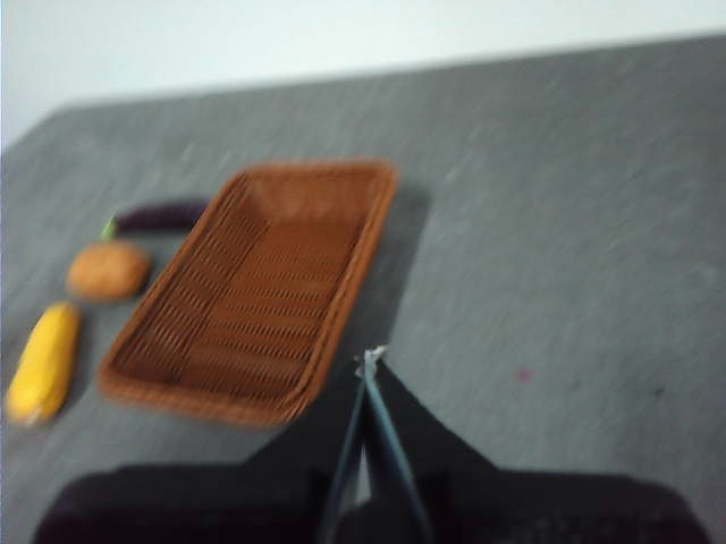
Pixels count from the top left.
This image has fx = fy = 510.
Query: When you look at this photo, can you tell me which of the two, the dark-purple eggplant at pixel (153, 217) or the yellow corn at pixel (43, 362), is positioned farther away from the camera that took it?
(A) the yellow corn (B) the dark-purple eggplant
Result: (B) the dark-purple eggplant
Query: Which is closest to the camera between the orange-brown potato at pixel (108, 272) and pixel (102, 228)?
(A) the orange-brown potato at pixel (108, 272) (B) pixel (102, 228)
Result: (A) the orange-brown potato at pixel (108, 272)
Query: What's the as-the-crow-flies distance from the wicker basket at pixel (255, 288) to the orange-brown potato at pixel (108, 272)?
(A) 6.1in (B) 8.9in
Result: (A) 6.1in
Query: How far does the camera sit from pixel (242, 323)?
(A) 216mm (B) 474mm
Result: (B) 474mm
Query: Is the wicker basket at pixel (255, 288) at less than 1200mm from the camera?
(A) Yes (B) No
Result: (A) Yes
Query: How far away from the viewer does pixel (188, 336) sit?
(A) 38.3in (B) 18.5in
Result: (B) 18.5in
